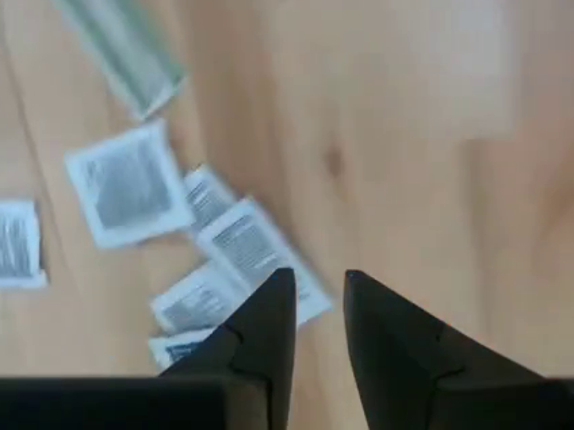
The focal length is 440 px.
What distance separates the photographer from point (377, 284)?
0.097 metres

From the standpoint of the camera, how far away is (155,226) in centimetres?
21.2

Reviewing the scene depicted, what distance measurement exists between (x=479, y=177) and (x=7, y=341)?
261 mm

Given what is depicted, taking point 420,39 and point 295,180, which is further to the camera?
point 295,180

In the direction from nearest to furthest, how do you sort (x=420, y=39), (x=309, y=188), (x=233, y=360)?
(x=233, y=360), (x=420, y=39), (x=309, y=188)

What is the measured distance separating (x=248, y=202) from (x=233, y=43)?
2.70 inches

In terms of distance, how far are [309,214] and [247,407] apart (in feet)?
0.519

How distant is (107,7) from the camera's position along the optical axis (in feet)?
0.629

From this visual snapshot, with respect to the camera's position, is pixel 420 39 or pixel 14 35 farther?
pixel 14 35

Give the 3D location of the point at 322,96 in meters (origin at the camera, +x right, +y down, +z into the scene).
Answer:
(0.015, -0.050, 0.186)

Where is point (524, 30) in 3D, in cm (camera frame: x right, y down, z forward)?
(9.0, -7.0, 16.8)

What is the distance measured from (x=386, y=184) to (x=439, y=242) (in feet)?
0.112

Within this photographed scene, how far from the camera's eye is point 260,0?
0.181 metres

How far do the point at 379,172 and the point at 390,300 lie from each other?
0.110 meters

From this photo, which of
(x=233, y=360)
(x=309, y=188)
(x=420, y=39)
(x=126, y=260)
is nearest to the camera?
(x=233, y=360)

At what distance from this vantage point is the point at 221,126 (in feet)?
0.645

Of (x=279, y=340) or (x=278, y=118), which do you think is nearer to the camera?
(x=279, y=340)

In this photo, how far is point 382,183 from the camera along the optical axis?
0.190 m

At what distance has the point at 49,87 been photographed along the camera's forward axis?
206 millimetres

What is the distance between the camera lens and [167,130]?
0.659ft

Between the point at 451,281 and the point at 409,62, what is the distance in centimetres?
9.5

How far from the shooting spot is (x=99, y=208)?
8.49 inches

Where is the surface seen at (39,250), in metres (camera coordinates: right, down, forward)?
(-0.129, 0.019, 0.228)
